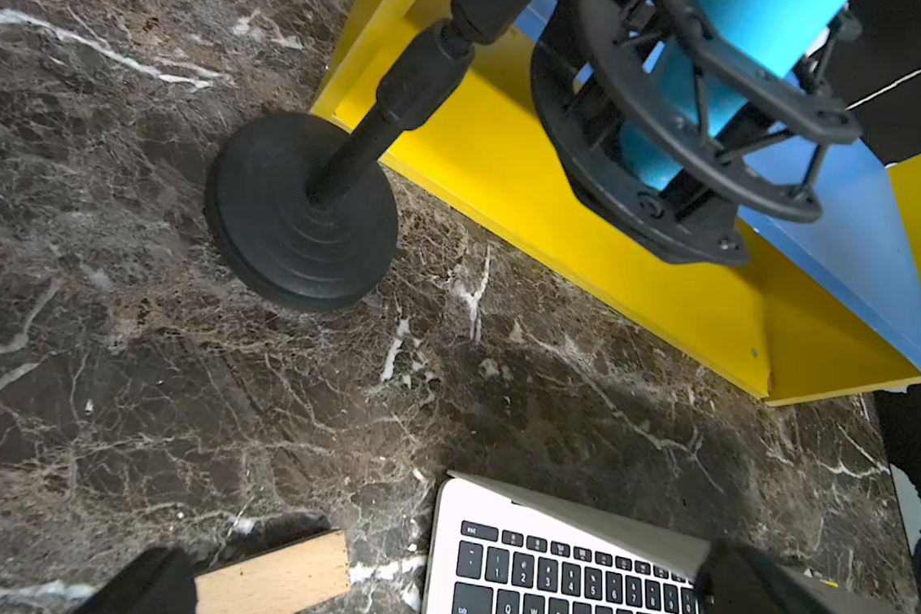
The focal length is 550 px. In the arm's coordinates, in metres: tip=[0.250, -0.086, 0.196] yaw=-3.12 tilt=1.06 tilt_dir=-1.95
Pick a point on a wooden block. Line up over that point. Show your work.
Wooden block: at (246, 594)
Spot straight below the gripper: (194, 560)
Offset right in the image ≈ 0.020 m
Offset up in the image ≈ -0.011 m
Image right, in the arm's axes = (cos(yaw), sin(yaw)) = (cos(-3.12), sin(-3.12)) = (-1.000, -0.022)
Image up, in the arm's axes = (-sin(yaw), cos(yaw)) = (0.022, -1.000)
Move = offset right * image right + offset up * image up = 0.020 * (-1.000, -0.022) + (-0.011) * (0.022, -1.000) = (-0.020, 0.011) m
Goal = tip + move = (0.250, -0.086) + (-0.020, 0.011) = (0.230, -0.075) m
Distance to move = sqrt((-0.020)^2 + 0.011^2) = 0.023 m
Lined up before the move (within 0.02 m)? 0.023 >= 0.02, so no
